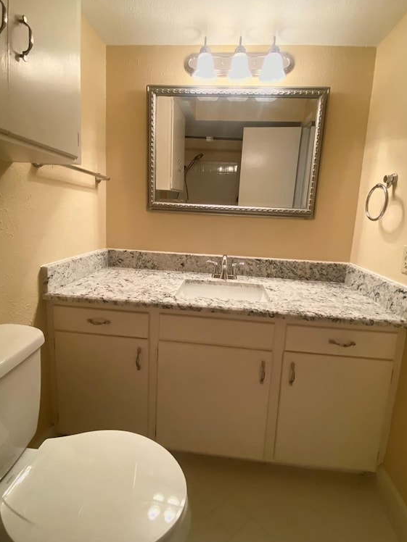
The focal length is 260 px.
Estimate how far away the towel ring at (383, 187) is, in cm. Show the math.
Edges: (393, 173), (372, 221)
Real size ~ 24.6 cm
Size in the image = sqrt((393 - 372)**2 + (221 - 173)**2) = 52 px
Depth = focal length * real size / size in the image = 260 * 24.6 / 52 = 123.0 cm
